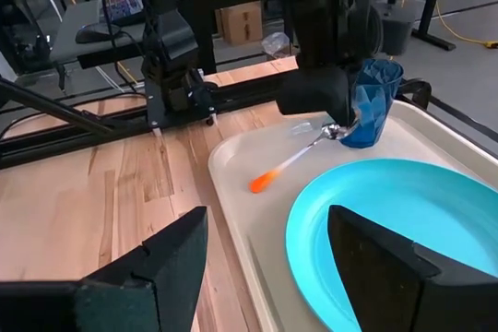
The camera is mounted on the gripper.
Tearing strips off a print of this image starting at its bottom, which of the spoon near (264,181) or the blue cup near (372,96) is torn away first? The spoon.
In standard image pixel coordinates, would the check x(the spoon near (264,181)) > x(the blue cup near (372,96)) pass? No.
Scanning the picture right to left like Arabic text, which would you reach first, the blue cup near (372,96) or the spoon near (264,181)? The blue cup.
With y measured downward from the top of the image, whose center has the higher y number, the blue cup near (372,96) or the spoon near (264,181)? The spoon.
